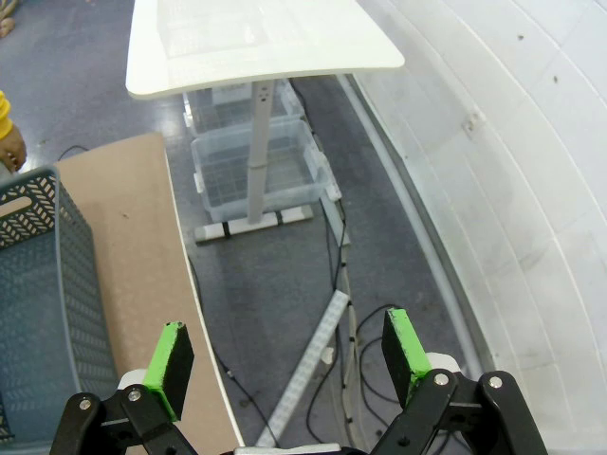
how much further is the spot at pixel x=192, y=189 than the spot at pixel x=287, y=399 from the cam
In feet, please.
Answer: 1.0
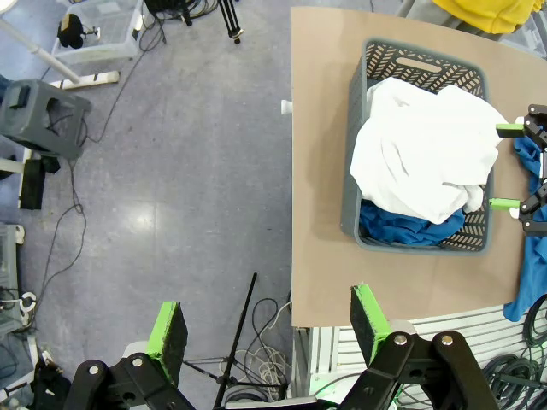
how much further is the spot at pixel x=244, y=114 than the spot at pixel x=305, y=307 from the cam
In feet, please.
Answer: 2.9
